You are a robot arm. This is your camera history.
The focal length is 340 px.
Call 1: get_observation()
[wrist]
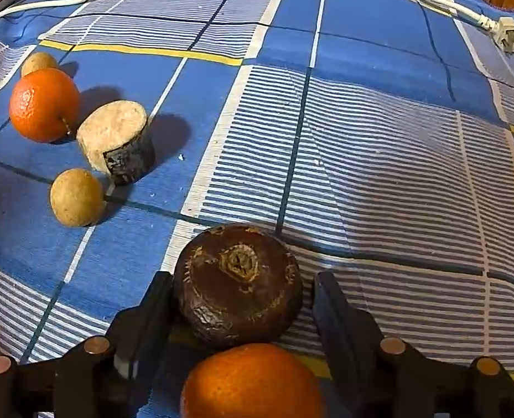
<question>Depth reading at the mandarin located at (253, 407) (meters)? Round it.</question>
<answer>Depth: 0.07 m.</answer>
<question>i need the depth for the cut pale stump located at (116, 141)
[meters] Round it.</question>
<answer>It's 0.13 m away.</answer>
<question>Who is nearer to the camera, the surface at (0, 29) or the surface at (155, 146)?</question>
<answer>The surface at (155, 146) is nearer.</answer>
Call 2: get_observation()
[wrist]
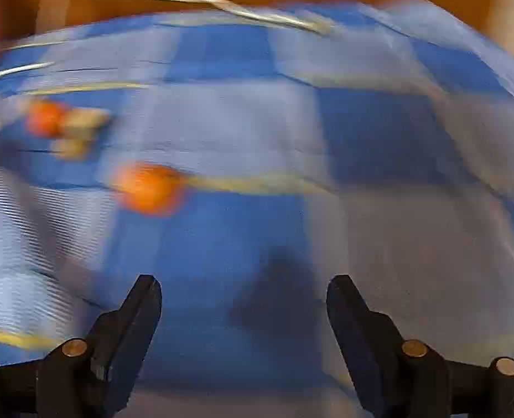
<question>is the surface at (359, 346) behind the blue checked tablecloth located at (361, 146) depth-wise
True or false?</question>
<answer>False</answer>
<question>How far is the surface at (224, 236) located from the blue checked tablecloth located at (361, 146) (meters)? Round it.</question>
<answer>Estimated: 0.15 m.</answer>
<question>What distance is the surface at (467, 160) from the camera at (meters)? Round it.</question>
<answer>0.29 m from the camera.</answer>
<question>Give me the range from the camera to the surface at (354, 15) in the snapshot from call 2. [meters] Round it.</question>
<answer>0.48 m or so.</answer>
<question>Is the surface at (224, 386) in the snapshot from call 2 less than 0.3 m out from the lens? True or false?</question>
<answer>True</answer>
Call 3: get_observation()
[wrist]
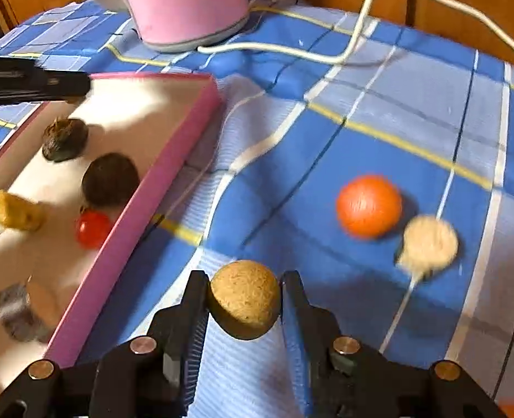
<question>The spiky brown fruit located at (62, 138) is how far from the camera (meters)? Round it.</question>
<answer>Somewhere near 0.26 m.</answer>
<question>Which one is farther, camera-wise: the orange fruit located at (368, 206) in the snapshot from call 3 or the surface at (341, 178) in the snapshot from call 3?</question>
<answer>The surface at (341, 178) in the snapshot from call 3 is more distant.</answer>
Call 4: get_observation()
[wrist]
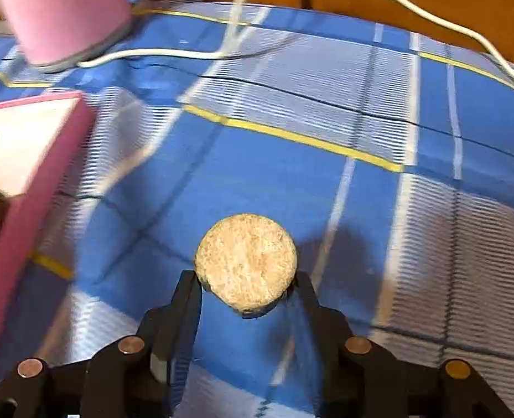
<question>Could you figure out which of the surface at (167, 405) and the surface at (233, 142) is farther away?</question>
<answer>The surface at (233, 142) is the more distant one.</answer>
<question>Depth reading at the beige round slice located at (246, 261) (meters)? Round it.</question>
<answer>It's 0.11 m away.</answer>
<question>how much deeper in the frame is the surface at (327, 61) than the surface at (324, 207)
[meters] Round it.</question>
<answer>Around 0.08 m deeper.</answer>
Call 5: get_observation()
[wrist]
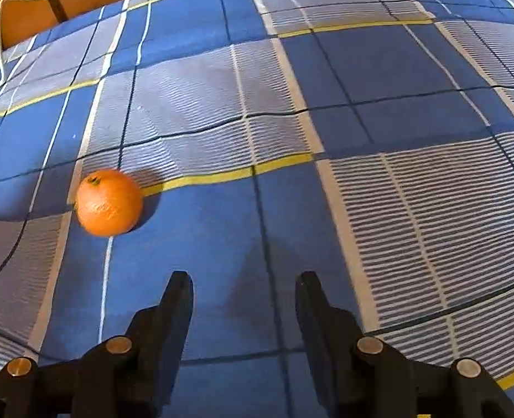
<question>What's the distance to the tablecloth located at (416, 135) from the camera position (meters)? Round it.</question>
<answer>Estimated at 0.20 m.</answer>
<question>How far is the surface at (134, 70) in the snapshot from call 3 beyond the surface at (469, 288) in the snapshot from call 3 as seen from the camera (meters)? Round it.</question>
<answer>The surface at (134, 70) in the snapshot from call 3 is 0.18 m farther back.</answer>
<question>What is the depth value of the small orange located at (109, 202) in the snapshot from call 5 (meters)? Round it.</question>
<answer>Estimated at 0.17 m.</answer>
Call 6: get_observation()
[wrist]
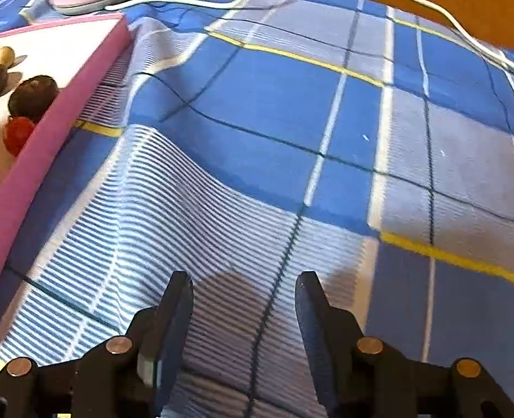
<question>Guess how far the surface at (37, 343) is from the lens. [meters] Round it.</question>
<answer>The depth is 0.12 m.</answer>
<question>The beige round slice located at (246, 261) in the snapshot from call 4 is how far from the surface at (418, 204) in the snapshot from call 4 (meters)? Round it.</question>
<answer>I get 0.14 m.</answer>
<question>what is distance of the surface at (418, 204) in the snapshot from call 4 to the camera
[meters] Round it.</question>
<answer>0.20 m from the camera.</answer>
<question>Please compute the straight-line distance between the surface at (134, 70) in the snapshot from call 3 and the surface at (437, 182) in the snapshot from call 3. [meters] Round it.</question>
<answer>0.33 m or so.</answer>
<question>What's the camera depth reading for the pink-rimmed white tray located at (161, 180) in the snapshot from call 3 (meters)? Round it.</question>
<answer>About 0.22 m.</answer>
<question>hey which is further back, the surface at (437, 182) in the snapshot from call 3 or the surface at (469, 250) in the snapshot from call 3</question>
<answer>The surface at (437, 182) in the snapshot from call 3 is the more distant one.</answer>
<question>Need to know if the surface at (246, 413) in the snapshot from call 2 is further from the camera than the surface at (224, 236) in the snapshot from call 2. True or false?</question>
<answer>False</answer>
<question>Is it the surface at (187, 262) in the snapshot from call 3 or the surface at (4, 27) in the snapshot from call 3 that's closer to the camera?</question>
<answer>The surface at (187, 262) in the snapshot from call 3 is the nearer one.</answer>
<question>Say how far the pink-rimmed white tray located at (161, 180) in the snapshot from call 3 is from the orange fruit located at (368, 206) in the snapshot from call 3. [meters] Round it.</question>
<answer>Looks like 0.13 m.</answer>
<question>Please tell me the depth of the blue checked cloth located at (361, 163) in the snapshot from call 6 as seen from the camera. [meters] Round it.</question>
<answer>About 0.21 m from the camera.</answer>
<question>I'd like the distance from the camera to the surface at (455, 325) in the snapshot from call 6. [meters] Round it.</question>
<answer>The camera is 0.15 m from the surface at (455, 325) in the snapshot from call 6.</answer>
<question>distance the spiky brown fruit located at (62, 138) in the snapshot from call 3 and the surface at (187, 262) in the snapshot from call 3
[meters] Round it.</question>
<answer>I get 0.17 m.</answer>
